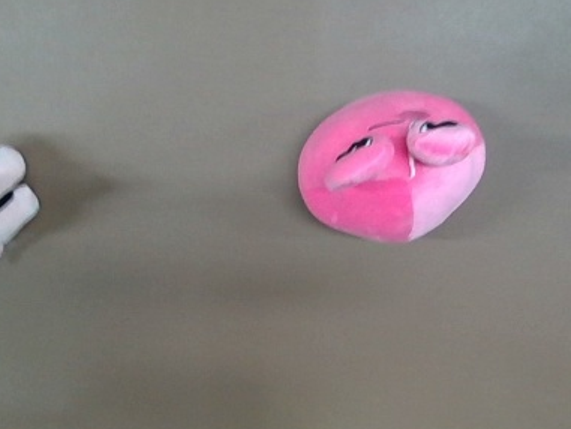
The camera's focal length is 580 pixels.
Operator: Does the surface at x=313, y=422 sit beyond the 100 cm mark from the camera? (yes/no)
Robot: No.
Operator: What depth does the camera see the surface at x=337, y=239 at? Use a full sentence.
Robot: Relative to the camera, the surface at x=337, y=239 sits at a depth of 69.2 cm.
Operator: How far off is the surface at x=298, y=204 from whoever took this picture? Use a full sentence.
Robot: The image puts the surface at x=298, y=204 at a depth of 69.2 cm.
Operator: Quick one: depth of the surface at x=537, y=12? Use a full sentence.
Robot: In this image, the depth of the surface at x=537, y=12 is roughly 60.0 cm.
Operator: How far is the surface at x=239, y=282 from where the picture was taken? Use a full sentence.
Robot: In this image, the depth of the surface at x=239, y=282 is roughly 72.6 cm.
Operator: From this vantage point, how far off is the surface at x=273, y=78? Use a full sentence.
Robot: The image puts the surface at x=273, y=78 at a depth of 66.6 cm.
